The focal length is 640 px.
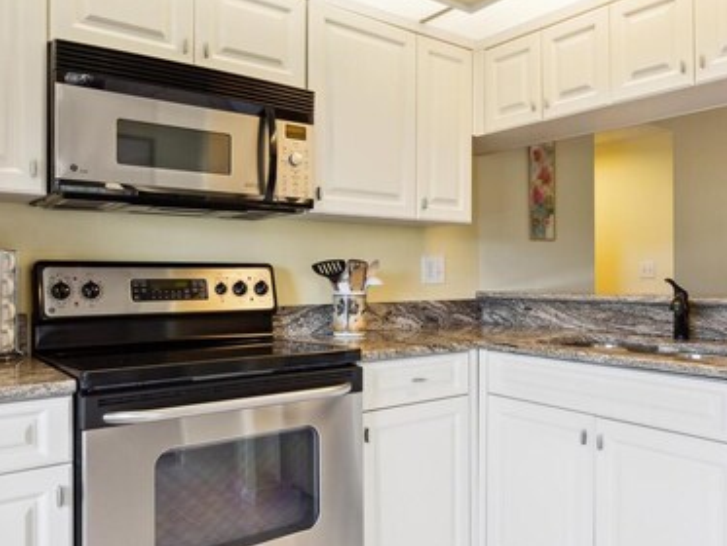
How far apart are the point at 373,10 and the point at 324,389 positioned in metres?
1.43

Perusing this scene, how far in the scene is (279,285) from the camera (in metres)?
2.53

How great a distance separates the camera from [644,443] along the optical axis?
1715mm

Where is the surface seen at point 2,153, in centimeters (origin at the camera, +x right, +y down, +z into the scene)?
(-93, -31, 181)

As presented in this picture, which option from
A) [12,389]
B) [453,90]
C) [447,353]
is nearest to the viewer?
[12,389]

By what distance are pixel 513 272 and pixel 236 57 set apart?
62.8 inches

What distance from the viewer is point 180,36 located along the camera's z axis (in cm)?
203

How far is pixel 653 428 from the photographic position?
1.69 metres

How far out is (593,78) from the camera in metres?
2.19

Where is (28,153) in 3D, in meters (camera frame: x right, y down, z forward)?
(-0.88, -0.32, 1.84)

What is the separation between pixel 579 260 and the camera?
9.73ft

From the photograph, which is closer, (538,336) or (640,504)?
(640,504)

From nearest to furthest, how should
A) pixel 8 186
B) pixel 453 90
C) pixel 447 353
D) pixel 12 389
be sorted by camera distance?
pixel 12 389 < pixel 8 186 < pixel 447 353 < pixel 453 90

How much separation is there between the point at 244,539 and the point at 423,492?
0.66 meters

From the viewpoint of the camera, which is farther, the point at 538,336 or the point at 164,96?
the point at 538,336

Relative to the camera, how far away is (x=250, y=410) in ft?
5.67

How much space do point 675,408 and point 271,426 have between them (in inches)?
43.0

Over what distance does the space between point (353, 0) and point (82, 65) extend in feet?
3.25

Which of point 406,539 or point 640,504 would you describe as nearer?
point 640,504

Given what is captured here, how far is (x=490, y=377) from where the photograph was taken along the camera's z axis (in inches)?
88.2

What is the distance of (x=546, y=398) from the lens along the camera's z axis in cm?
203

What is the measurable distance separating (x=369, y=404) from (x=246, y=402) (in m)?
0.45

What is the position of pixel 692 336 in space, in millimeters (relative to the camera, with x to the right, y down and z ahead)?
(1196, 230, 2171)
